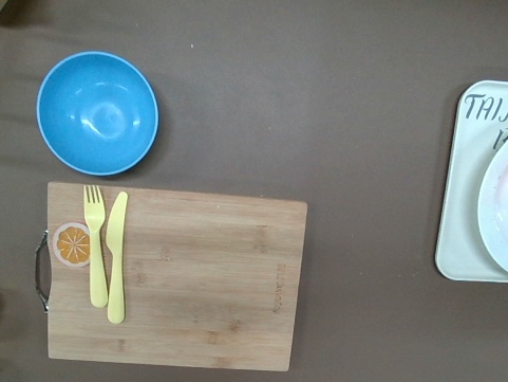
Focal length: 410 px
Prompt: I'm curious how wide the blue bowl at (96, 104) is.
[a] 29.0 centimeters
[b] 13.3 centimeters
Response: b

Prompt: In this picture, how far from the camera is the blue bowl at (96, 104)?
[a] 49.3 centimeters
[b] 31.6 centimeters
[c] 20.3 centimeters
Response: a

